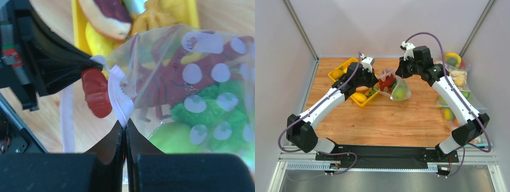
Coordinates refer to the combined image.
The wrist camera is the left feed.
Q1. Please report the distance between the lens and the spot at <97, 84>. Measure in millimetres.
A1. About 221 mm.

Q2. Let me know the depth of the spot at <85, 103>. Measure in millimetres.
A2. 438 mm from the camera.

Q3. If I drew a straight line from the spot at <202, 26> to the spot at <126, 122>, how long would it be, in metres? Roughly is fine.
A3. It's about 0.32 m.

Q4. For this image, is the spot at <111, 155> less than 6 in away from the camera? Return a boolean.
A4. true

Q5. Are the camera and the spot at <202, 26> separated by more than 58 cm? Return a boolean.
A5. false

